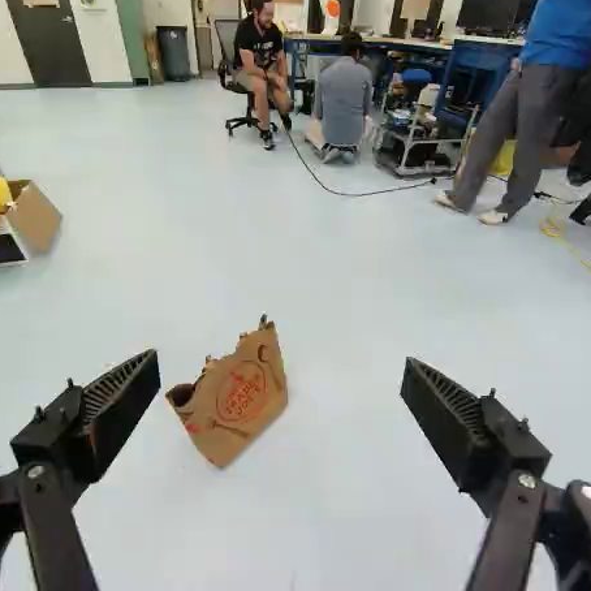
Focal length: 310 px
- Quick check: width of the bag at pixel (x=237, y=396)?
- 0.330 m
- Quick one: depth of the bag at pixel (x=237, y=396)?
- 0.865 m
